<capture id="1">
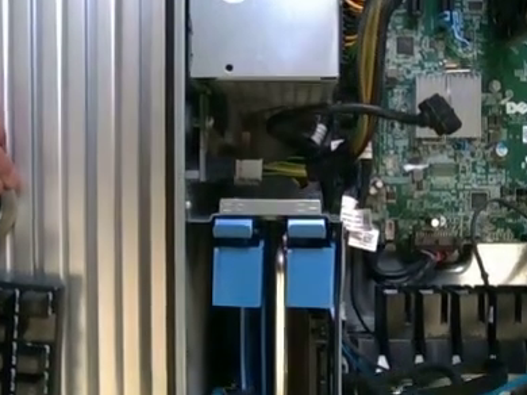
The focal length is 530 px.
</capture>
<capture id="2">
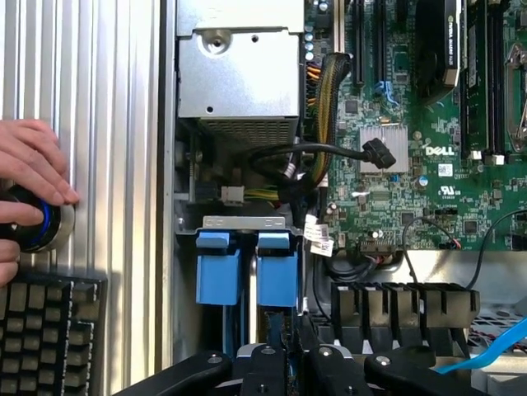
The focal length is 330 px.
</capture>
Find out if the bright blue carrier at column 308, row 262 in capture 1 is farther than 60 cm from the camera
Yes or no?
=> no
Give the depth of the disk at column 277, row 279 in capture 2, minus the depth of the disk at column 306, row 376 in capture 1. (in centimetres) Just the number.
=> -6.9
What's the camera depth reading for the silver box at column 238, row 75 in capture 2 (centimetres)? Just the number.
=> 16.5
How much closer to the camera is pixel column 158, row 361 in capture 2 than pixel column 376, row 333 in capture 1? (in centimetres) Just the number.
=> 15.4
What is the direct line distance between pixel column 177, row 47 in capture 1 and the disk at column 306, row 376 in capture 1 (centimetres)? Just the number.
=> 15.4
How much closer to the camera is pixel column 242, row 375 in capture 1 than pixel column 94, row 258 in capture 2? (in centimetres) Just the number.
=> 7.8
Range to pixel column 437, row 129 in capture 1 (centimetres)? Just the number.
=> 29.3
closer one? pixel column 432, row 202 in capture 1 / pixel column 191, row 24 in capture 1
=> pixel column 191, row 24 in capture 1
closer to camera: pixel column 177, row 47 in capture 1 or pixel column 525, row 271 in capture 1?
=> pixel column 177, row 47 in capture 1
